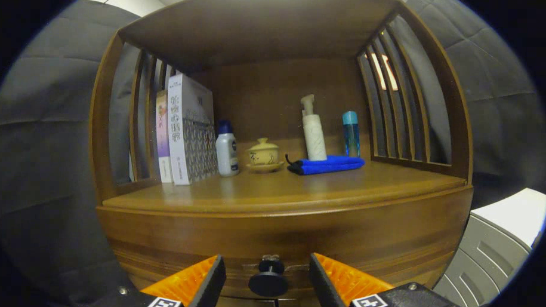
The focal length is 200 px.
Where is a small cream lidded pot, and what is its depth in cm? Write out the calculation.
Pixel: (264, 154)
Endpoints: (247, 154), (279, 154)
Size in pixels = 279 - 247 = 32 px
Real size ~ 6.7 cm
Depth = focal length * real size / size in pixels = 200 * 6.7 / 32 = 41.9 cm
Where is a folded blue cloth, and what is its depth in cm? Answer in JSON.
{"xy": [328, 165], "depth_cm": 35.1}
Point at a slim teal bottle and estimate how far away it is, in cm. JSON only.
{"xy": [351, 134], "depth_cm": 40.7}
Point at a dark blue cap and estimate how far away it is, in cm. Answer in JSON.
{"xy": [225, 127], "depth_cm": 39.9}
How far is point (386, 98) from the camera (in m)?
0.355
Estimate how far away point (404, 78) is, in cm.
25.7
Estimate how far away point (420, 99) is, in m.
0.228
